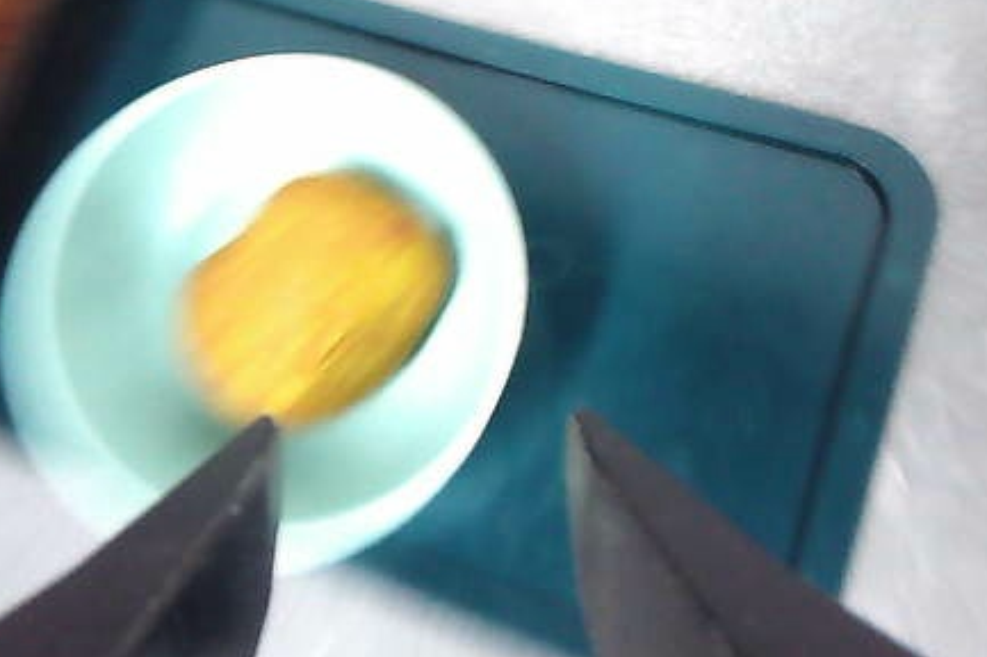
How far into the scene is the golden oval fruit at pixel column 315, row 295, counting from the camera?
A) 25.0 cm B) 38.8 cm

A) 25.0 cm

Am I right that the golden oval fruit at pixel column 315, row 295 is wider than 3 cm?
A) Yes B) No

A) Yes

